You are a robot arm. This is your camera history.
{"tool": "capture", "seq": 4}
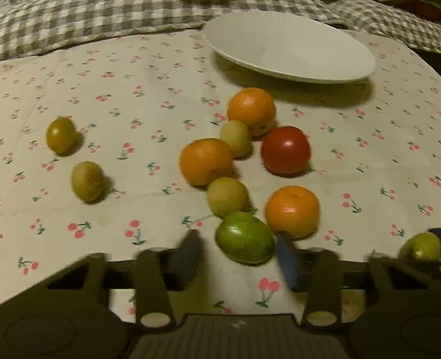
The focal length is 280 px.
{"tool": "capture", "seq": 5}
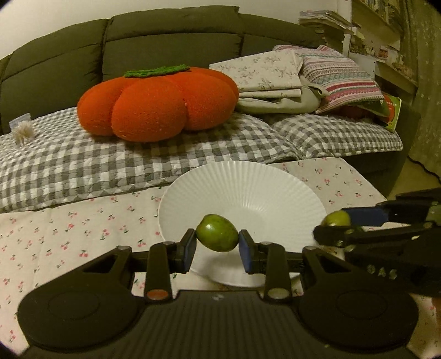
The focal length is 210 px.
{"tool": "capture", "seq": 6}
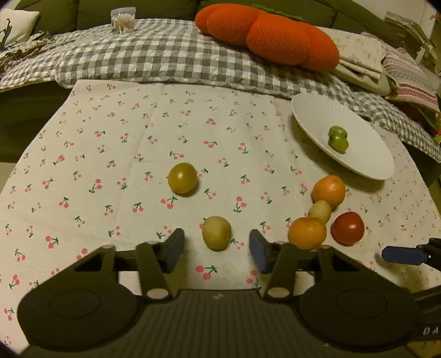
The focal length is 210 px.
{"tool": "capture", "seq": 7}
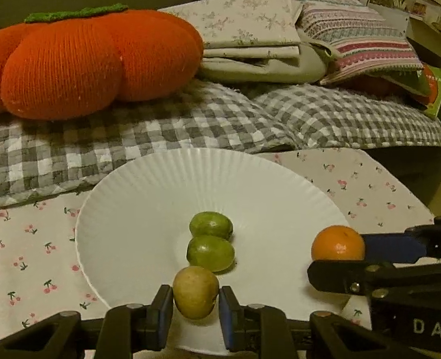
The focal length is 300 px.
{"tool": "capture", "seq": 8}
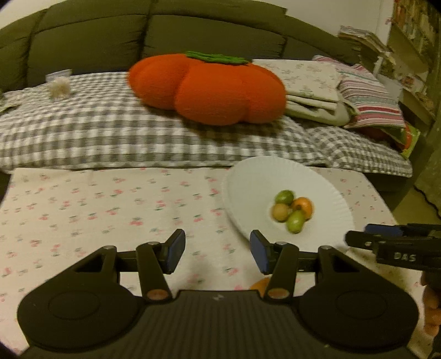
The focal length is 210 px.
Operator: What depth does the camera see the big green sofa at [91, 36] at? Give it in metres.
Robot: 0.524
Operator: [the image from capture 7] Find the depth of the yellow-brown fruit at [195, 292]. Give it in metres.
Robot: 0.134
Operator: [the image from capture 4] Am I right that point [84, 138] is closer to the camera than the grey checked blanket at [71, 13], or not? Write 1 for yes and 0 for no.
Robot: 1
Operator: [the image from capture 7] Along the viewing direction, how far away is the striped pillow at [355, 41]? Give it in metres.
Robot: 0.535
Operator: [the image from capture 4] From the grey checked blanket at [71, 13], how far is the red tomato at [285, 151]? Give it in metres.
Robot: 0.386
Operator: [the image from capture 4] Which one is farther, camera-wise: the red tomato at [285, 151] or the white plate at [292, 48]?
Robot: white plate
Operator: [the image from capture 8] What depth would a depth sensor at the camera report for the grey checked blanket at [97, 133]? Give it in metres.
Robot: 0.299
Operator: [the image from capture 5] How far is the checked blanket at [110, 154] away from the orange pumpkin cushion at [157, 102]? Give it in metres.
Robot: 0.119
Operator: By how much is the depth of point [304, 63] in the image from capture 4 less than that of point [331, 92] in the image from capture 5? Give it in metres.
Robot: 0.165
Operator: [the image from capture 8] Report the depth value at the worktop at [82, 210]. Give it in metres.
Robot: 0.243
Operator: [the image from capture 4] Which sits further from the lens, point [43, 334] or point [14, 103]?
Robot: point [14, 103]
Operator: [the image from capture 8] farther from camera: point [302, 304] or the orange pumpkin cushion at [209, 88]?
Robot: orange pumpkin cushion at [209, 88]
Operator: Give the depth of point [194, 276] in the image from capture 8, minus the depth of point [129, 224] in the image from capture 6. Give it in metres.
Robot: 0.039
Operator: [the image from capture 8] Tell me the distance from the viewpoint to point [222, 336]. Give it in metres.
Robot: 0.043
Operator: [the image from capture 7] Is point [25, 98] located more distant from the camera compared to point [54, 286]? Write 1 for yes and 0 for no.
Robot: 1
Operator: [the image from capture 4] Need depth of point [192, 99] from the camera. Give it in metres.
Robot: 0.264
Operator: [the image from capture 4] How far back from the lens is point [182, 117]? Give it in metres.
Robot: 0.242
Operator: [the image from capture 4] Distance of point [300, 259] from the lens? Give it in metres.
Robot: 0.103
